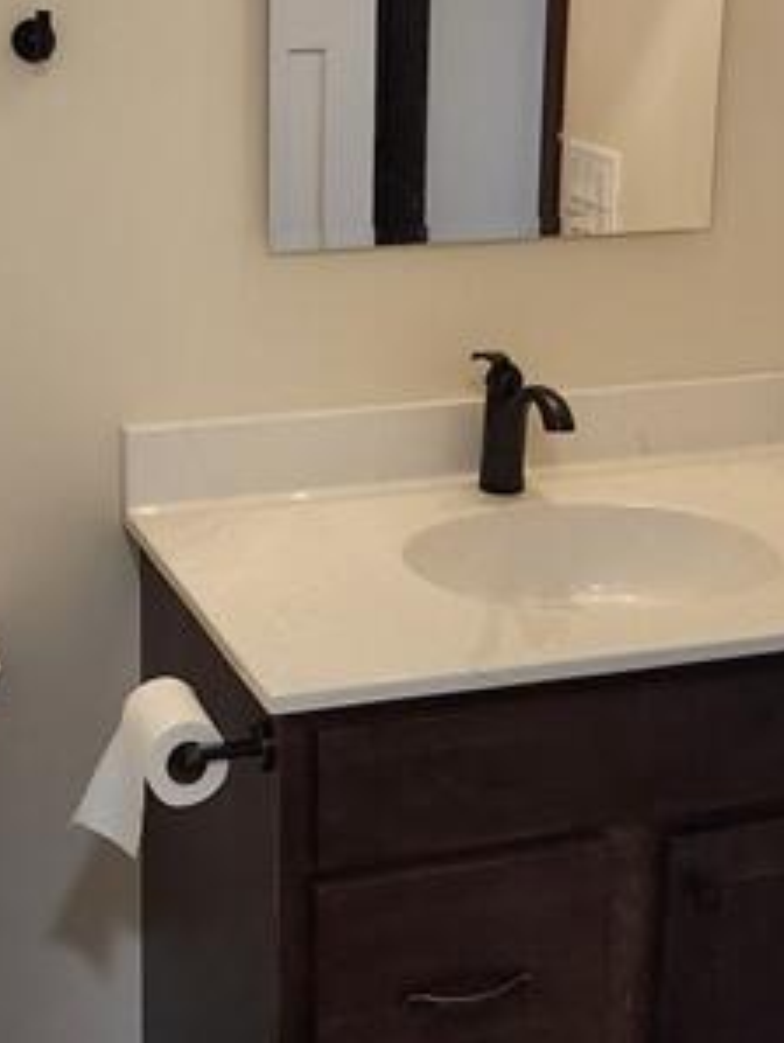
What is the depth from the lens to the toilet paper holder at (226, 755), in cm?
177.1
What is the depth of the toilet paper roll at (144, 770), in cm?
182.1
